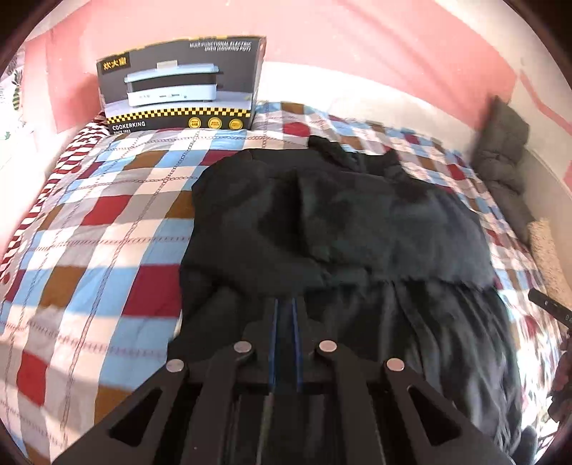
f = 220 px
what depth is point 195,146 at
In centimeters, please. Around 41.1 cm.
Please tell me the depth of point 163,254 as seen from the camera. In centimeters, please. Around 24.2 cm.
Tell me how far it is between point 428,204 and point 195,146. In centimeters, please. Around 44.7 cm.
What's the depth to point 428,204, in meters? Around 0.251 m.
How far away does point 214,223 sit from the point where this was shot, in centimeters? Around 21.4 cm.
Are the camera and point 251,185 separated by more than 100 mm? Yes.
